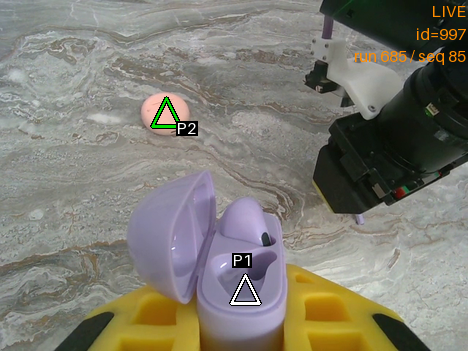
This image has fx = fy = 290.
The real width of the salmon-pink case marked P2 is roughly 4.8 centimeters.
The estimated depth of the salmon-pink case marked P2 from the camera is 29.2 centimeters.
